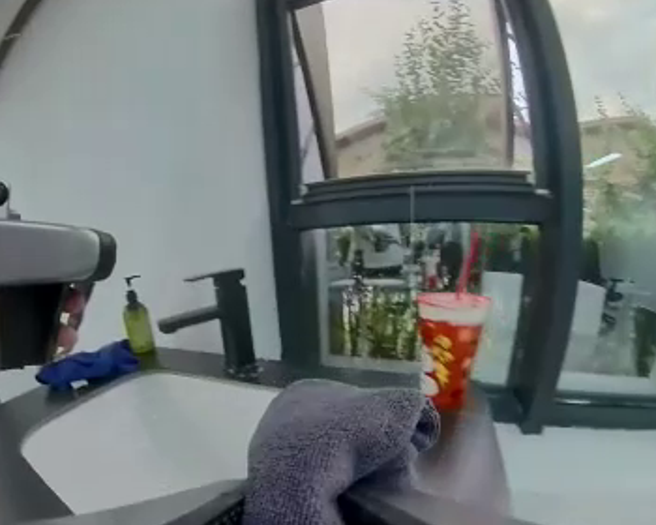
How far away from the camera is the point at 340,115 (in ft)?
2.94

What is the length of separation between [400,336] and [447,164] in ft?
1.80

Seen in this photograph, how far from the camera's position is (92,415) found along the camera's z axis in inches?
12.45

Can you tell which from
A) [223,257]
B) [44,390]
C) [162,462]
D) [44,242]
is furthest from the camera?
[223,257]

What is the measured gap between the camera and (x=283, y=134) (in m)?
0.85

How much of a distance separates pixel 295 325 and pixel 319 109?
70.4 centimetres

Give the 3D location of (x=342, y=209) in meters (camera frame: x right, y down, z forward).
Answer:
(0.040, -0.152, 0.830)

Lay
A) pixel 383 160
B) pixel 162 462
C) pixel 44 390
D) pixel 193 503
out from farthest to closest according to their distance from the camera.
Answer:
pixel 383 160 > pixel 44 390 > pixel 162 462 > pixel 193 503

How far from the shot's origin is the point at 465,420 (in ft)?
0.96

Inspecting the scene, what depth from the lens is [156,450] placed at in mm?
253

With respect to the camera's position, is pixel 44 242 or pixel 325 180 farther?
pixel 325 180

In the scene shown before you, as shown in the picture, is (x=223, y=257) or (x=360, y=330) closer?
(x=223, y=257)

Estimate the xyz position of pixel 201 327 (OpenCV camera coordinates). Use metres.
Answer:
(-0.331, 0.159, 0.682)

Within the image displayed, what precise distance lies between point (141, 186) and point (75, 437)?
678 mm

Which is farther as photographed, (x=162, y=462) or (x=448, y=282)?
(x=448, y=282)

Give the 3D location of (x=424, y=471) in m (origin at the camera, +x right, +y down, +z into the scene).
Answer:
(0.100, 0.193, 0.218)

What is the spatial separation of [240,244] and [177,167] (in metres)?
0.27

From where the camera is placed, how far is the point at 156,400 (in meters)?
0.37

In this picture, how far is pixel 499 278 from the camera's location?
0.81 meters

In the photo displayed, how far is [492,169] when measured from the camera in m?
0.71

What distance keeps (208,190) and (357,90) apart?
54.5cm

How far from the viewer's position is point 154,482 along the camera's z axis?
0.660 feet

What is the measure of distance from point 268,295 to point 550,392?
872mm
